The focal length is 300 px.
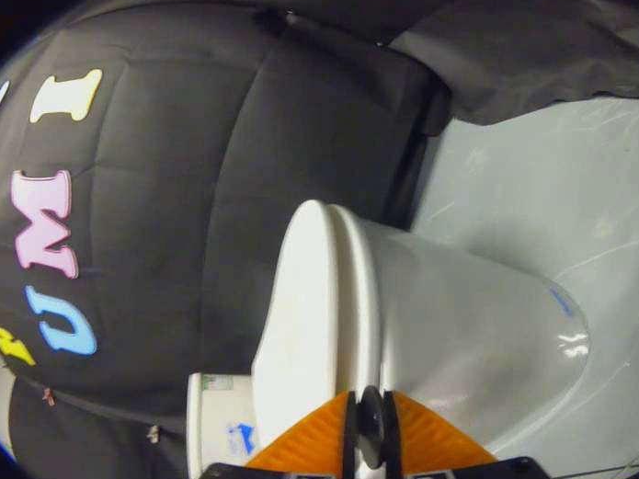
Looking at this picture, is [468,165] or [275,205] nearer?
[468,165]

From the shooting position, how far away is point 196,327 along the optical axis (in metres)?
0.919

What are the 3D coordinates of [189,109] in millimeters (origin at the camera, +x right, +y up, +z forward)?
(-364, 398, 663)

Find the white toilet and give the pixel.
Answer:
(458, 330)

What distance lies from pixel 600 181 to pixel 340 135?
68.9 centimetres

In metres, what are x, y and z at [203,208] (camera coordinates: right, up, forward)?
(-0.328, 0.104, 0.785)

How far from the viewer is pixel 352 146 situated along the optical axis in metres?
0.828

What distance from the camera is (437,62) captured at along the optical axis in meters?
0.546

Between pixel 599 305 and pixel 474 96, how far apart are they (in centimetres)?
54.1

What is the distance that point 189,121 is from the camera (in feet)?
2.224

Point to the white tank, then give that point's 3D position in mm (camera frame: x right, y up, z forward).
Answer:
[217,422], at (-247, -437, 493)

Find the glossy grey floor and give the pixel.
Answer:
[632,201]

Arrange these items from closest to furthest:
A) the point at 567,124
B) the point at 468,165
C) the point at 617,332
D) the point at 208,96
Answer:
the point at 617,332 → the point at 567,124 → the point at 468,165 → the point at 208,96

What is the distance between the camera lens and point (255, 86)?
68.5 cm

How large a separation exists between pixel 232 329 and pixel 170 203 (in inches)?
20.75

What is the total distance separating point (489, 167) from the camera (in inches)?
18.08

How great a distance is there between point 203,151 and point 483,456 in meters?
0.839

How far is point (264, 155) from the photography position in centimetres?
77.6

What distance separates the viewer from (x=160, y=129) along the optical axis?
659mm
